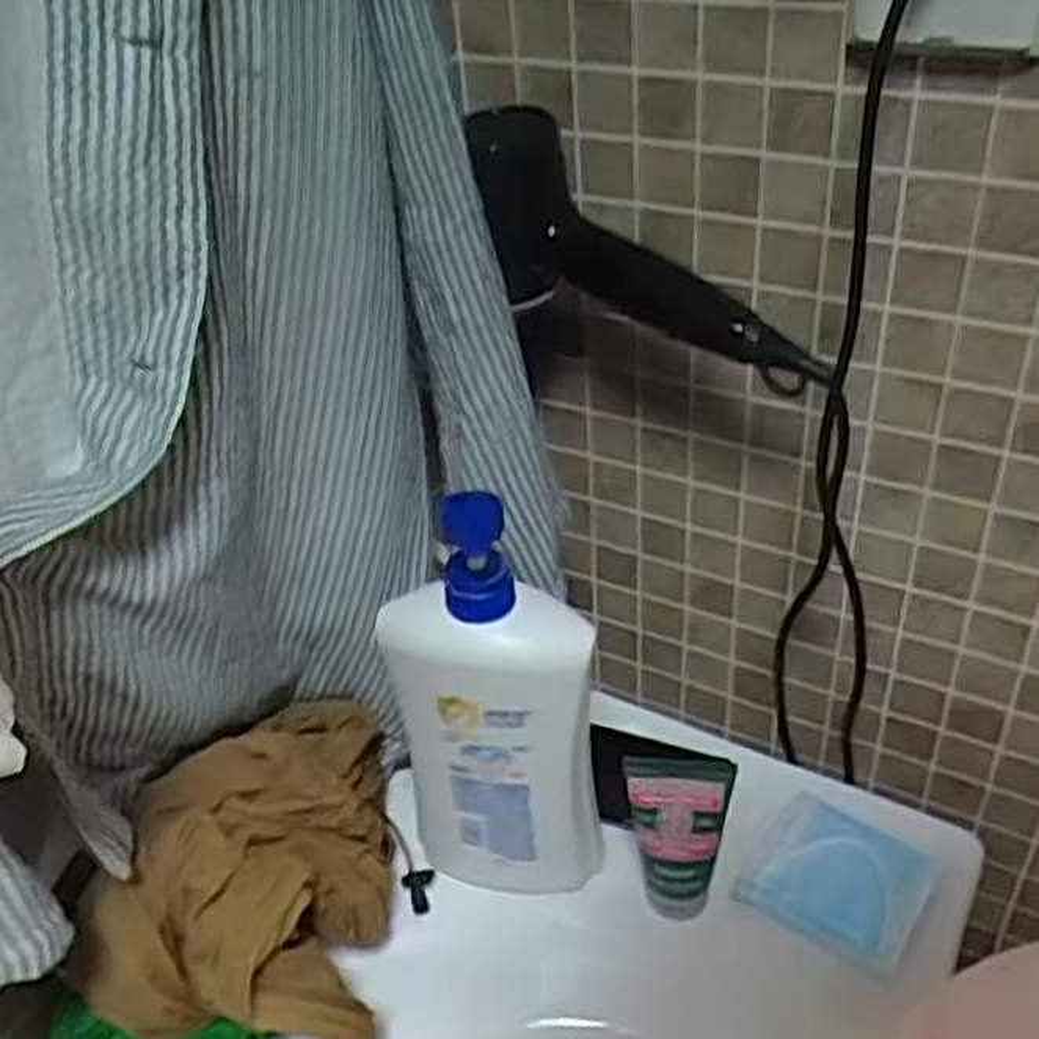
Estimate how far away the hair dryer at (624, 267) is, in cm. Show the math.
Edge pixels: (473, 112), (787, 395)
True span ~ 25.1 cm
Apparent span = sqrt((787 - 473)**2 + (395 - 112)**2) = 423 px
Focal length ~ 1100 px
Depth = focal length * true span / apparent span = 1100 * 25.1 / 423 = 65.3 cm
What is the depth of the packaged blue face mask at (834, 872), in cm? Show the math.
Edge pixels: (759, 838), (916, 924)
True span ~ 10.5 cm
Apparent span = sqrt((916 - 759)**2 + (924 - 838)**2) = 179 px
Depth = focal length * true span / apparent span = 1100 * 10.5 / 179 = 64.5 cm
